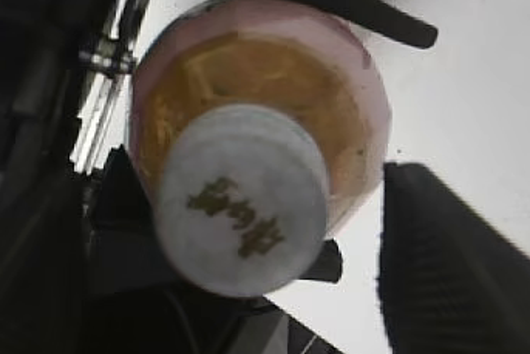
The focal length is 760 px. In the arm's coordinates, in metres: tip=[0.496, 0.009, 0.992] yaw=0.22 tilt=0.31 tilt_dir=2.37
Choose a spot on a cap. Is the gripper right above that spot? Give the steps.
Cap: pixel (241, 201)
Spot straight below the gripper: (234, 225)
Offset right in the picture ≈ 0.001 m
Offset up in the picture ≈ 0.004 m
Picture right, in the arm's axes = (cos(yaw), sin(yaw)) = (cos(0.22), sin(0.22)) = (0.976, 0.218)
Picture up, in the arm's axes = (-sin(yaw), cos(yaw)) = (-0.218, 0.976)
Move = offset right × picture right + offset up × picture up = 0.001 × (0.976, 0.218) + 0.004 × (-0.218, 0.976) = (0.000, 0.004) m
Goal = tip + move = (0.496, 0.009) + (0.000, 0.004) = (0.496, 0.013) m
Length of the move = √(0.000² + 0.004²) = 0.004 m
Lined up (within 0.02 m)? 0.004 < 0.02, so yes
